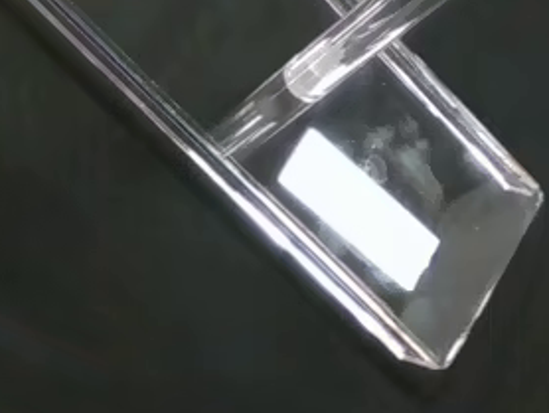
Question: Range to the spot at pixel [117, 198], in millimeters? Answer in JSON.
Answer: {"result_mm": 366}

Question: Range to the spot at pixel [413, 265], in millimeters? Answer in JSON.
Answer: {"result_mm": 415}

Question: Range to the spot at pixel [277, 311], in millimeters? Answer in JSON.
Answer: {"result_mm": 382}

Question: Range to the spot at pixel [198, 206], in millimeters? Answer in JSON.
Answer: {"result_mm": 379}

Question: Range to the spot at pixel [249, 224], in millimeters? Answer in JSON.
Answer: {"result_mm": 387}

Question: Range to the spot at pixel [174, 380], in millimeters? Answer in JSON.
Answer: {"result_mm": 356}

